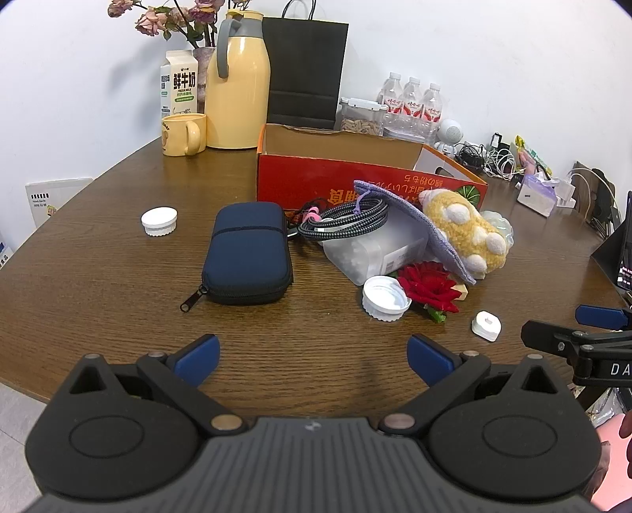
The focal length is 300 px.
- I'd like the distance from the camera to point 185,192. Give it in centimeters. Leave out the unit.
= 37.9
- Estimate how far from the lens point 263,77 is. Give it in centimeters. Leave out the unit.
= 51.1
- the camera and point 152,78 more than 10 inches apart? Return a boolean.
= true
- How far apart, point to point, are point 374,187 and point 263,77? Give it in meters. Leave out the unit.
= 0.423
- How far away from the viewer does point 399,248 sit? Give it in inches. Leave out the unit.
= 9.8
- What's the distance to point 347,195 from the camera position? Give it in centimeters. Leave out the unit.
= 35.2
